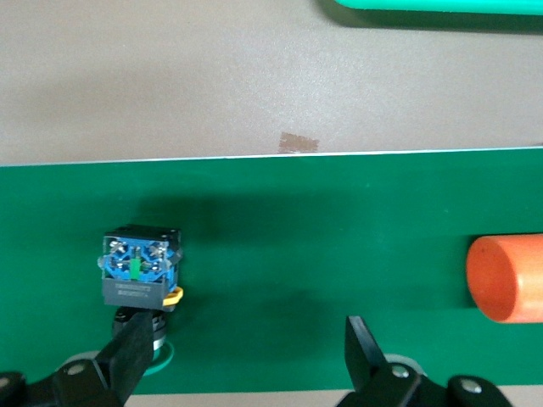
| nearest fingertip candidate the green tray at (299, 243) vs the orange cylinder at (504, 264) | The green tray |
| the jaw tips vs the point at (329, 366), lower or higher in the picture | Higher |
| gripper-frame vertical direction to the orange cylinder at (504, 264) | Up |
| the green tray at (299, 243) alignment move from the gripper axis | 1.0 inches right; 1.3 inches up |
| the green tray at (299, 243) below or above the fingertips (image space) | Above |
